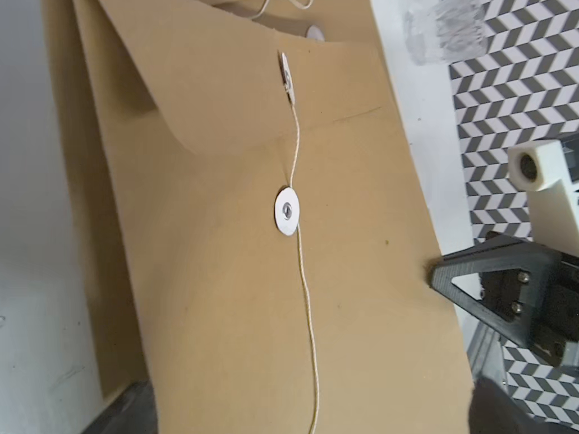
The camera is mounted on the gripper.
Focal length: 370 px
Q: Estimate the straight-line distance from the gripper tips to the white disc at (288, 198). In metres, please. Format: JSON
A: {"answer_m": 0.099}
